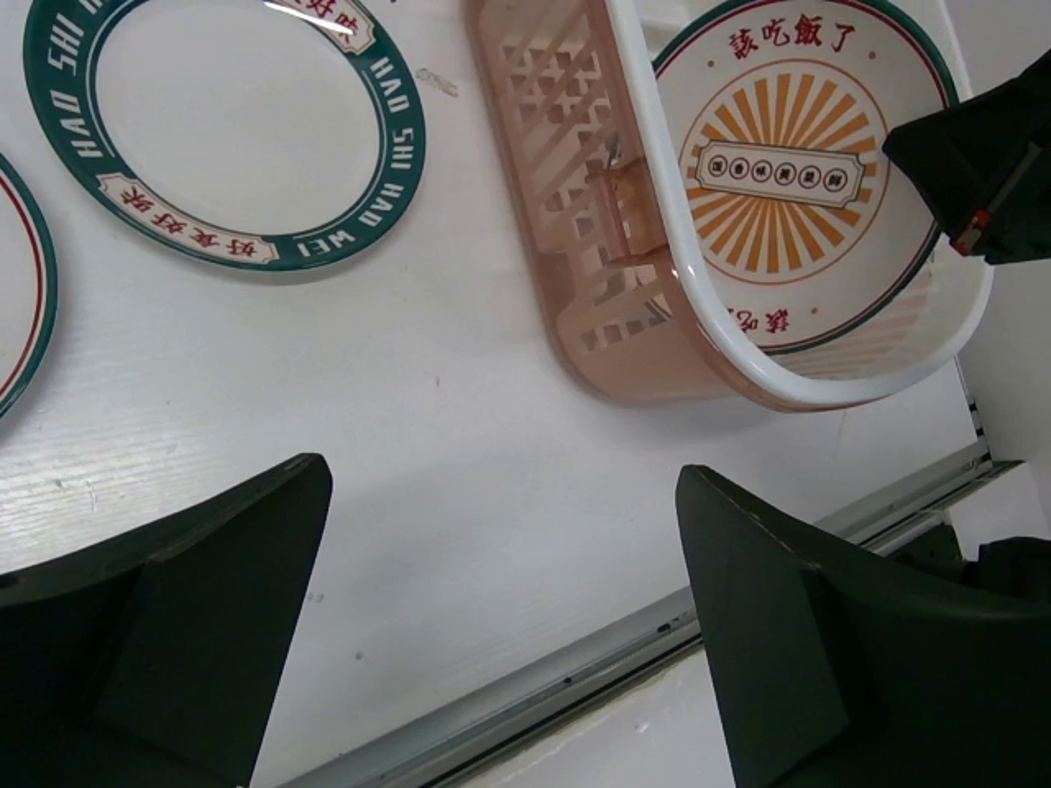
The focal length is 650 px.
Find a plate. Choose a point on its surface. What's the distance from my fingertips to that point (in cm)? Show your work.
Where the fingertips would meet: at (498, 472), depth ~ 14.9 cm
Plate: at (250, 132), depth ~ 35.9 cm
Ahead = object depth - fingertip depth = 35.9 - 14.9 = 21.0 cm
Right of the fingertips ~ -14.8 cm
Down from the fingertips ~ -16.7 cm
Straight-line distance = sqrt(ahead**2 + right**2 + down**2) = sqrt(21.0**2 + (-14.8)**2 + (-16.7)**2) = 30.6 cm
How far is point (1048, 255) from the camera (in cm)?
26.5
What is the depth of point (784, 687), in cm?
8.9
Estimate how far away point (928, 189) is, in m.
0.304
